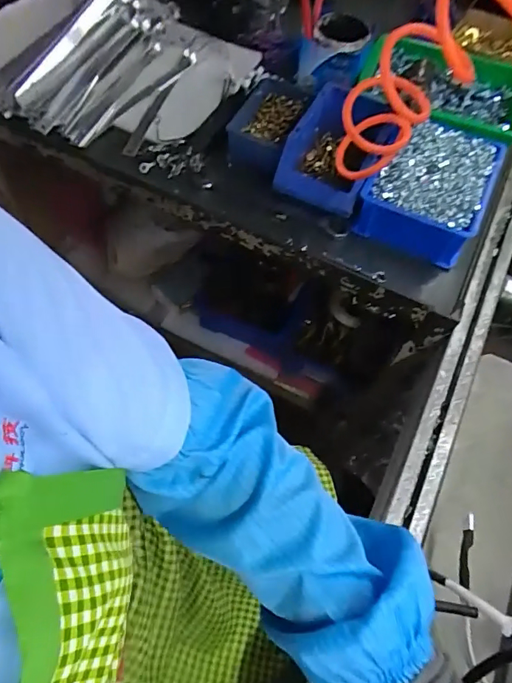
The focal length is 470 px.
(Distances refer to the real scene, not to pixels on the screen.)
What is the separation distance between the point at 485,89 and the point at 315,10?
0.28 m

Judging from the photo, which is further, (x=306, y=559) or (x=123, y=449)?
(x=306, y=559)

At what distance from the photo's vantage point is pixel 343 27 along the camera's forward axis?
68.9 cm

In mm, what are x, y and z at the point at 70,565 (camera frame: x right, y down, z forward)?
(-84, 102, 205)

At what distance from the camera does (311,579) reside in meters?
0.29

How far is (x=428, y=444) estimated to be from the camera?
0.51m

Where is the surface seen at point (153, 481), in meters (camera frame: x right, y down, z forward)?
(-0.067, 0.093, 0.300)

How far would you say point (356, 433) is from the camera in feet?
3.36

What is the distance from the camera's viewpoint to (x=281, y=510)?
298 mm

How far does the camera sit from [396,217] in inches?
23.43

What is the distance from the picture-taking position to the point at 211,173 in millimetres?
684

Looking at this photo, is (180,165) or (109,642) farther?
(180,165)

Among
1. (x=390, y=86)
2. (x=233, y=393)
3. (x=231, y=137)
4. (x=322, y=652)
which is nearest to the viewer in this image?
(x=322, y=652)

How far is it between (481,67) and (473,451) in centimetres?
58.5

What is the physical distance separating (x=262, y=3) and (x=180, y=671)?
1021 mm

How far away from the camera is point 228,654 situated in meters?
0.55

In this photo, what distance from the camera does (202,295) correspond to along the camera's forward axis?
962 millimetres

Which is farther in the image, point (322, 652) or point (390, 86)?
point (390, 86)

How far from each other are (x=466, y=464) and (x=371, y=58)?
1.859 ft

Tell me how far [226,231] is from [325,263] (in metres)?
0.14

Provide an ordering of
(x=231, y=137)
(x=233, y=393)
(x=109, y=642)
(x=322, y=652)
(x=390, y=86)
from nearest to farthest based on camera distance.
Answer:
(x=109, y=642) < (x=322, y=652) < (x=233, y=393) < (x=390, y=86) < (x=231, y=137)

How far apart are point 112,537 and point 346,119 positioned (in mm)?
464

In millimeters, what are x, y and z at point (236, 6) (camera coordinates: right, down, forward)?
(-34, -566, 821)
